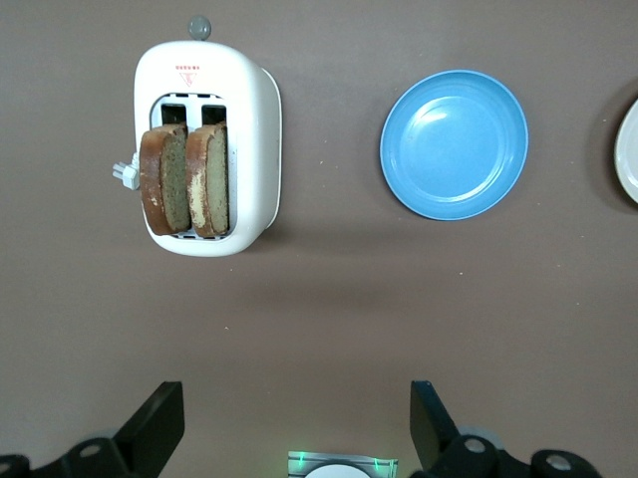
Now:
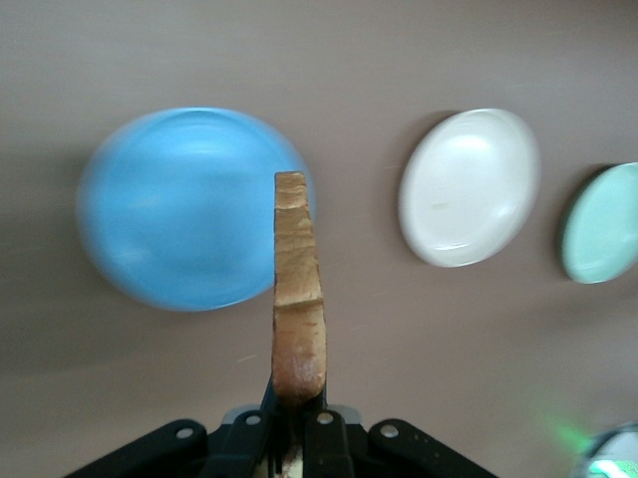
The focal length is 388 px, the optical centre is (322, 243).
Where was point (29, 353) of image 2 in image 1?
[330, 238]
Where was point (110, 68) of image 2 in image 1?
[409, 48]
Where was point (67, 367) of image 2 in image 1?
[349, 254]
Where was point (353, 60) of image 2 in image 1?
[587, 28]
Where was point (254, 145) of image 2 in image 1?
[499, 97]
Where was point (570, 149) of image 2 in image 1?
out of view
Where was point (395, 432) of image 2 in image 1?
on the gripper
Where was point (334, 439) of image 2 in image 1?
on the gripper
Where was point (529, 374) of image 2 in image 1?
out of view
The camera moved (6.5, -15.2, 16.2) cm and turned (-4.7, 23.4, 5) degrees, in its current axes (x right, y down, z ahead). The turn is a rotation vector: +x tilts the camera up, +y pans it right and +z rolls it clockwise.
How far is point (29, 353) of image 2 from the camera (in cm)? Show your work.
Match in image 1: (330, 238)
Lens distortion: small
With the camera's turn undone = (330, 238) rotated by (4.7, -23.4, -5) degrees = (161, 211)
Disparity in y = 211 - 353 = -142 px
Pixels from centre = 211 - 243 = -32 px
Depth = (focal length · move down - pixels from centre · move ahead) / disparity = (388 · (-15.2) - (-32) · 16.2) / (-142) = (-5897.6 - (-518.4)) / (-142) = -5379.2 / (-142) = 37.9 cm
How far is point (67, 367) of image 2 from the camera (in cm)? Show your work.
Match in image 1: (349, 254)
Lens distortion: small
With the camera's turn undone = (349, 254) rotated by (4.7, -23.4, -5) degrees = (185, 226)
Disparity in y = 226 - 367 = -141 px
Pixels from centre = 226 - 243 = -17 px
Depth = (focal length · move down - pixels from centre · move ahead) / disparity = (388 · (-15.2) - (-17) · 16.2) / (-141) = (-5897.6 - (-275.4)) / (-141) = -5622.2 / (-141) = 39.9 cm
